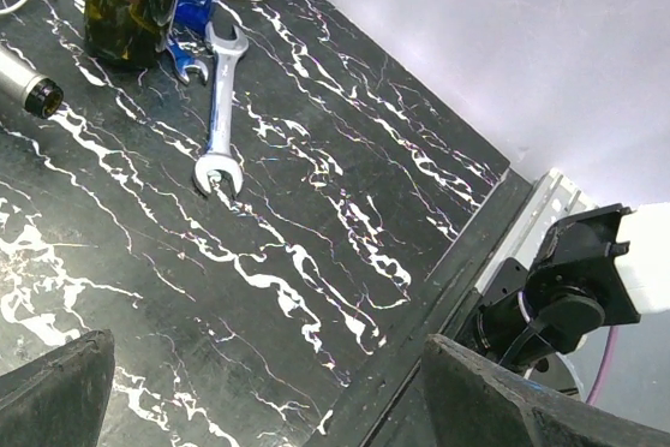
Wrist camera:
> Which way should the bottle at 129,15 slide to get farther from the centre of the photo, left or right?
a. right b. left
b. left
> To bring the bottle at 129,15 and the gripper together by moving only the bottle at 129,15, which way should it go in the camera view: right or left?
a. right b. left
a. right
